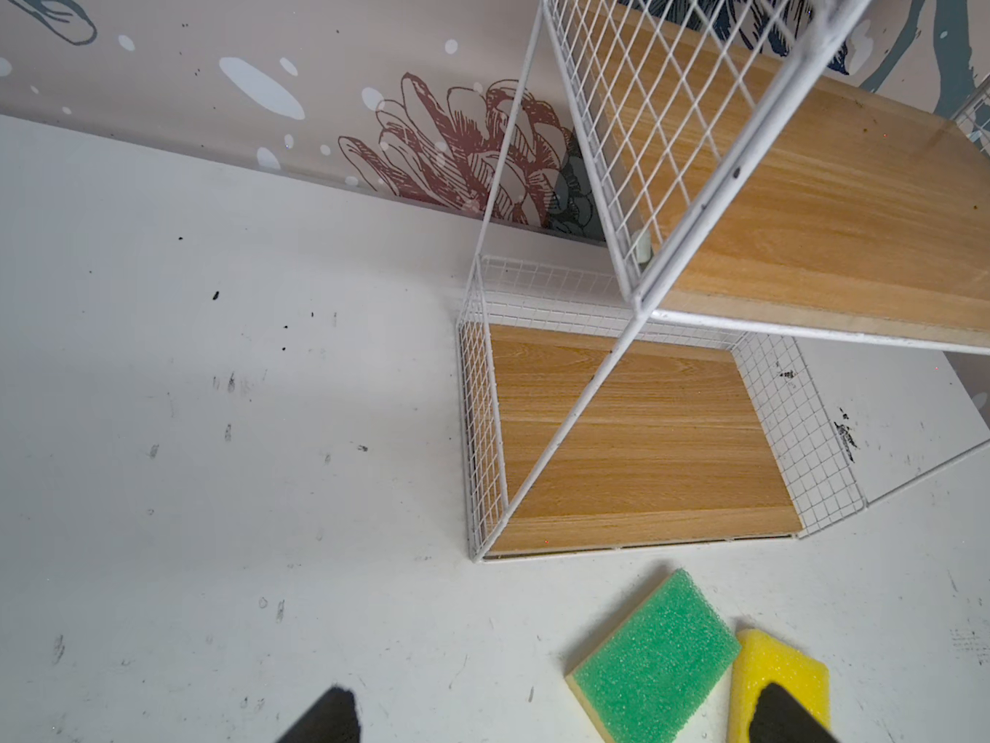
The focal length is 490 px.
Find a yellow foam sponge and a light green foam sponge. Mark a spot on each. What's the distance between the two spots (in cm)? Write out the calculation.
Yellow foam sponge: at (769, 662), depth ≈ 35.9 cm
Light green foam sponge: at (644, 683), depth ≈ 32.1 cm
Difference across the image ≈ 9.9 cm
Depth difference = 35.9 − 32.1 = 3.8 cm
Total distance = √(difference across the image² + depth difference²) = √(9.9² + 3.8²) = 10.6 cm
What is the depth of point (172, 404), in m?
0.32
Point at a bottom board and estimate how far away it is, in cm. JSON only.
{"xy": [663, 468], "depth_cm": 41.9}
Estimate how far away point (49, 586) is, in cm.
25.9
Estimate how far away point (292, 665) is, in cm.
27.8
